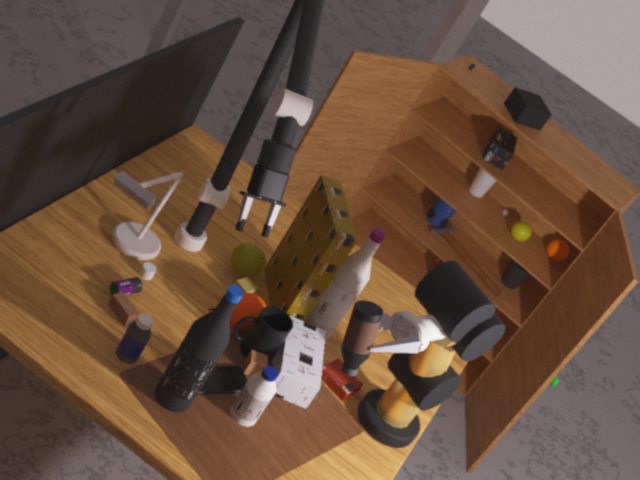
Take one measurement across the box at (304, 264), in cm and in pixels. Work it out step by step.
Actual size ≈ 28.7 cm
Endpoints: (279, 307), (345, 197)
Apparent size = √((345 − 279)² + (307 − 197)²) = 128 px
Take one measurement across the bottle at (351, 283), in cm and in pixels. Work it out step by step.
Actual size ≈ 6.9 cm
Endpoints: (336, 273), (361, 290)
Apparent size = √((361 − 336)² + (290 − 273)²) = 30 px
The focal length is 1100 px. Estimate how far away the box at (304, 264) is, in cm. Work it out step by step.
Depth = focal length × actual size / apparent size = 1100 × 28.7 / 128 = 246.6 cm
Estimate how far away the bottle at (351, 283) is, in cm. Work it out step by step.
Depth = focal length × actual size / apparent size = 1100 × 6.9 / 30 = 253.0 cm
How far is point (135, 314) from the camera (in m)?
2.21
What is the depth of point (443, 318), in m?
2.05
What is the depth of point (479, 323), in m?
2.09
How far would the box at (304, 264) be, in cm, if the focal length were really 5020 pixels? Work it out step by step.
Depth = focal length × actual size / apparent size = 5020 × 28.7 / 128 = 1125.6 cm
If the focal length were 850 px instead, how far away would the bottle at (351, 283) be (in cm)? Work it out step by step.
Depth = focal length × actual size / apparent size = 850 × 6.9 / 30 = 195.5 cm
